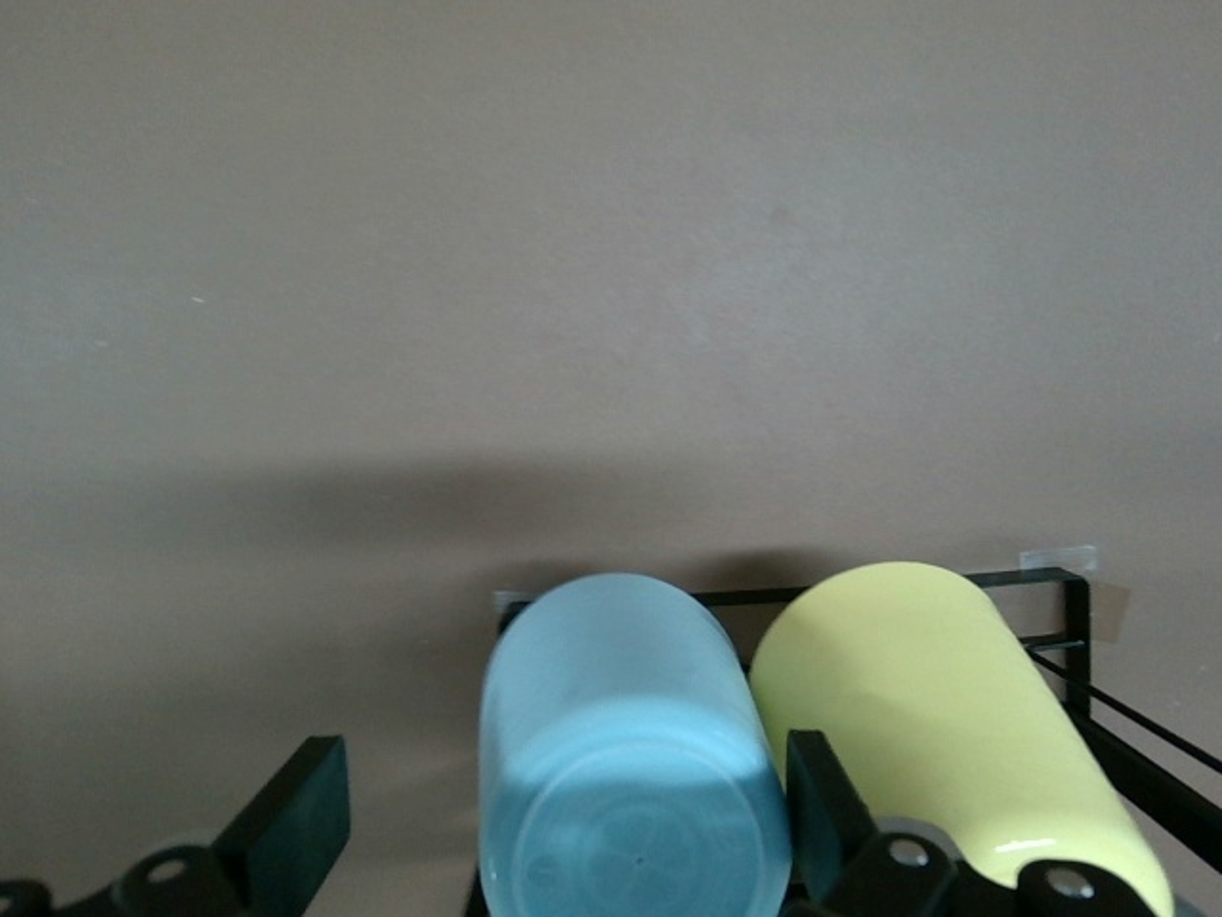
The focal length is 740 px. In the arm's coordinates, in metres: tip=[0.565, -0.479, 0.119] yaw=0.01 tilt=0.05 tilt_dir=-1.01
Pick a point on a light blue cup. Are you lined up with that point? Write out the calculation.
Light blue cup: at (634, 803)
Spot straight below the gripper: (570, 746)
Error right in the picture: about 0.013 m
Error up in the picture: about 0.002 m
Picture right, in the arm's axes = (cos(yaw), sin(yaw)) = (cos(0.01), sin(0.01)) = (1.000, 0.010)
Picture up, in the arm's axes = (-sin(yaw), cos(yaw)) = (-0.010, 1.000)
Move = error right * picture right + error up * picture up = 0.013 * (1.000, 0.010) + 0.002 * (-0.010, 1.000) = (0.013, 0.002) m
New position = tip + move = (0.565, -0.479) + (0.013, 0.002) = (0.578, -0.477) m
Distance to move = sqrt(0.013^2 + 0.002^2) = 0.013 m
Lined up (within 0.02 m)? 0.013 < 0.02, so yes
